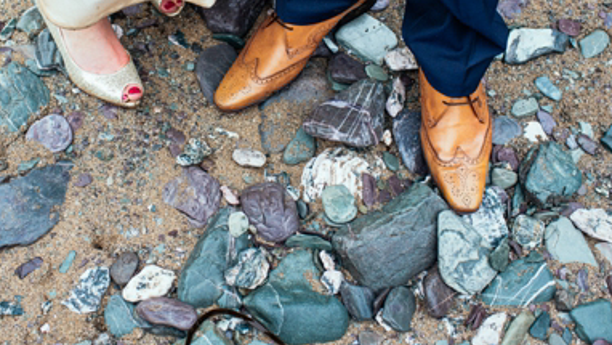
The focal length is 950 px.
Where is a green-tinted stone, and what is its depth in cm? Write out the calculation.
Position in the image: (297, 304)
Opposite edges: (268, 278), (337, 339)
Size in pixels = sqrt((337 - 268)^2 + (339 - 278)^2) = 92 px
Real size: about 11.7 cm
Depth = focal length * real size / size in pixels = 950 * 11.7 / 92 = 120.8 cm
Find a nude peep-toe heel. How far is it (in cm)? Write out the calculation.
Position in the image: (100, 81)
Opposite edges: (45, 23), (138, 101)
Size in pixels = sqrt((138 - 45)^2 + (101 - 23)^2) = 121 px
Real size: about 17.3 cm
Depth = focal length * real size / size in pixels = 950 * 17.3 / 121 = 135.8 cm
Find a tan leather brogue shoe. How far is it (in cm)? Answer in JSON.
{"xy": [277, 56], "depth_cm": 136.3}
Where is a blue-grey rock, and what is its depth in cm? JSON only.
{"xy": [13, 211], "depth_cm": 127.6}
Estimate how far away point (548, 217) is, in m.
1.284
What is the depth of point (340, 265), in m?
1.265
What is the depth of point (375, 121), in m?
1.346
